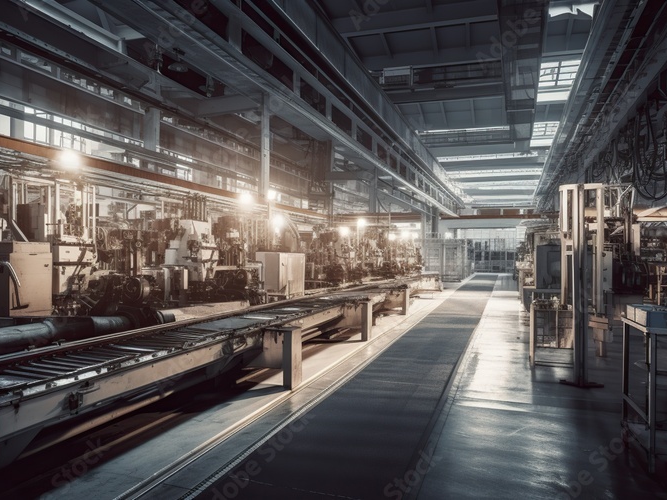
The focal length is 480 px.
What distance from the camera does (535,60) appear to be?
10737 millimetres

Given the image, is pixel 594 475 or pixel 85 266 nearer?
pixel 594 475

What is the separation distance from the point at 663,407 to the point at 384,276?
1399cm

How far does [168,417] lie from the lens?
4.88m

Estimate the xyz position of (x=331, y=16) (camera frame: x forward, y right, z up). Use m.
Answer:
(10.72, -0.06, 5.16)

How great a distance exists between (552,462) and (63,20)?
10.8 meters

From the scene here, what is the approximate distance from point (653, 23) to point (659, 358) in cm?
515

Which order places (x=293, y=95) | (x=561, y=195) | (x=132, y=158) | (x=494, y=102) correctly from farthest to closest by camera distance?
(x=494, y=102), (x=132, y=158), (x=293, y=95), (x=561, y=195)

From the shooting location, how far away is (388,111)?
15521 millimetres

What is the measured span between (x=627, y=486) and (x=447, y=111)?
50.9 ft

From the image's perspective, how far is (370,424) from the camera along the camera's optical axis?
14.5ft

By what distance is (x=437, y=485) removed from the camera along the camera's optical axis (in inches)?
130

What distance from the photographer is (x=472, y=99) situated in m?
15.6

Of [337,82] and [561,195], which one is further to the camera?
[337,82]

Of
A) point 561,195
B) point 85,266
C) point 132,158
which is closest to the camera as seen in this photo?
point 561,195

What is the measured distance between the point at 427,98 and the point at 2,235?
11555mm

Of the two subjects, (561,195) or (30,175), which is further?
(30,175)

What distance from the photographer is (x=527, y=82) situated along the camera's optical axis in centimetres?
1213

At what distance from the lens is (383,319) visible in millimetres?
12084

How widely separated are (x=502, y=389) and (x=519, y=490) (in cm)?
257

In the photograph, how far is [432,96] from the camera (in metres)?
14.4

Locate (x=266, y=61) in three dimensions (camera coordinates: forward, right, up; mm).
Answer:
(9637, -1357, 3779)

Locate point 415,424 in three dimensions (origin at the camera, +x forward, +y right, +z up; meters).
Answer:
(4.46, 0.74, -1.59)
